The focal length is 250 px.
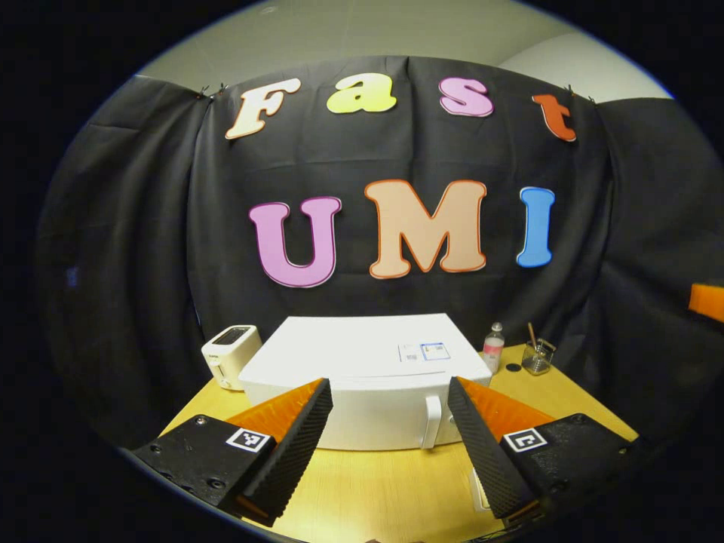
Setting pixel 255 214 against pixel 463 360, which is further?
pixel 255 214

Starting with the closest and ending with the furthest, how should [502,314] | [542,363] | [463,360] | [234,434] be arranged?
1. [234,434]
2. [463,360]
3. [542,363]
4. [502,314]

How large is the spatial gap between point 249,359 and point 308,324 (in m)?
0.315

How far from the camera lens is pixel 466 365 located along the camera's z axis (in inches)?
13.22

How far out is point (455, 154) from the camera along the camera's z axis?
63.6cm

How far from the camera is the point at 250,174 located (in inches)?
28.53

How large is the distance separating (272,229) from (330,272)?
0.823 feet

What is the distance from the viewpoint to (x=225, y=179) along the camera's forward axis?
0.738 metres

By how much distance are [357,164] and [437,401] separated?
0.716 metres

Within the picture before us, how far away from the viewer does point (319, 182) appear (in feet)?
2.287

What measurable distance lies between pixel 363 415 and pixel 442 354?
18.2 cm

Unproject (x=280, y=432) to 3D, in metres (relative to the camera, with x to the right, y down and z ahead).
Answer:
(-0.038, 0.079, 0.079)

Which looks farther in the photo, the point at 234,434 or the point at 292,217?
the point at 292,217

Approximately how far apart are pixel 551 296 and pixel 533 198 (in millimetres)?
404

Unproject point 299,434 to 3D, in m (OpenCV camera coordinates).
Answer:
(-0.031, 0.082, 0.082)

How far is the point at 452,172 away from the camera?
25.44 inches

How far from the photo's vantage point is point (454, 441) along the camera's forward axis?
33.4 centimetres

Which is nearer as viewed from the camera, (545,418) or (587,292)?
(545,418)

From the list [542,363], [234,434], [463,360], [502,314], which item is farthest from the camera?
[502,314]

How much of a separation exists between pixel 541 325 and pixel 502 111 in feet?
3.074

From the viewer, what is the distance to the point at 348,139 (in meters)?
0.669

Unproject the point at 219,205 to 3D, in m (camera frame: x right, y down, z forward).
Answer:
(-0.530, -0.274, 0.749)

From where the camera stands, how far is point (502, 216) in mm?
648
